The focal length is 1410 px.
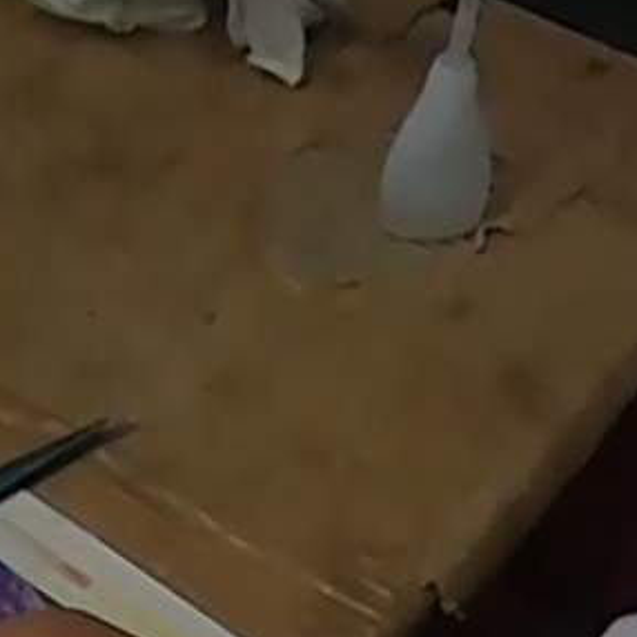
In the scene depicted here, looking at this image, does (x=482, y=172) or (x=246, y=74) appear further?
(x=246, y=74)

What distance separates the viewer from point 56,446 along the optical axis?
400 millimetres

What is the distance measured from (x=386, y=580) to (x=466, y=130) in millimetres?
151

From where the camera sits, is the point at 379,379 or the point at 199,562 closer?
the point at 199,562

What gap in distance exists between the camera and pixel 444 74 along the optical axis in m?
0.44

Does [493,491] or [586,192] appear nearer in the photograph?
[493,491]

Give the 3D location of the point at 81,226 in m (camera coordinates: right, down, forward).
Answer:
(-0.079, -0.031, 0.468)

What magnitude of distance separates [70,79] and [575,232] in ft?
0.63

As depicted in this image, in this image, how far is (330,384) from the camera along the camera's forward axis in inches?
16.79

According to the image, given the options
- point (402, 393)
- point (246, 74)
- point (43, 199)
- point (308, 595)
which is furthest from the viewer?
point (246, 74)

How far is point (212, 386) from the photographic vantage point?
0.42 m

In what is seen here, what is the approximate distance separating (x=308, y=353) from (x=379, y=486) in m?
0.05

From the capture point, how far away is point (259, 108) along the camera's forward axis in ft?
1.71

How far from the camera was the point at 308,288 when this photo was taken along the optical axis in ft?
1.48

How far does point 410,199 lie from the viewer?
1.541 ft

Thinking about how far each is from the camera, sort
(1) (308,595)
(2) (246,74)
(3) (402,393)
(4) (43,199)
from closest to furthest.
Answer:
1. (1) (308,595)
2. (3) (402,393)
3. (4) (43,199)
4. (2) (246,74)

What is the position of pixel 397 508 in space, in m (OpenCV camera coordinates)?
(0.022, 0.054, 0.397)

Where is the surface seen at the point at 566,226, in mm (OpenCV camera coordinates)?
(84, -31, 487)

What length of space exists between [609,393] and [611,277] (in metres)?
0.05

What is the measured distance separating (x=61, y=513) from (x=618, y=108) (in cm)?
26.4

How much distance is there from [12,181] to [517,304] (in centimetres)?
17.6

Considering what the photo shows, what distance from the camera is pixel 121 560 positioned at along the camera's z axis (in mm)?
377

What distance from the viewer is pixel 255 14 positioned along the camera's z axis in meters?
0.53
